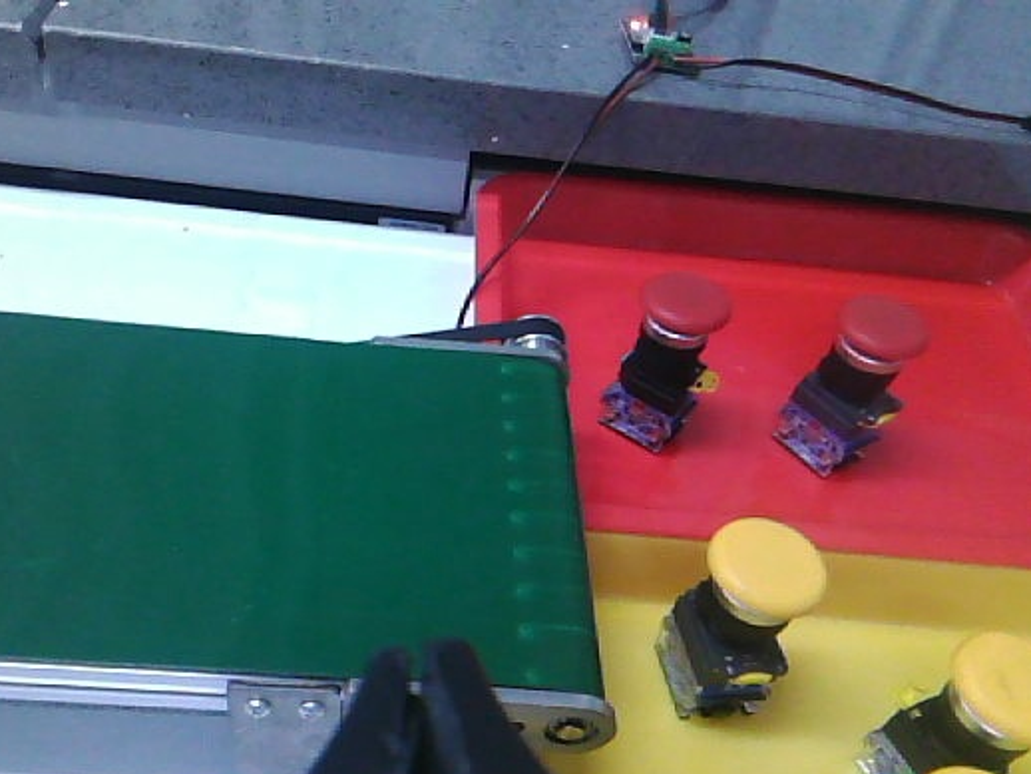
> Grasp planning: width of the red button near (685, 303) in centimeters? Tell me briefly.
About 3.5 cm across.
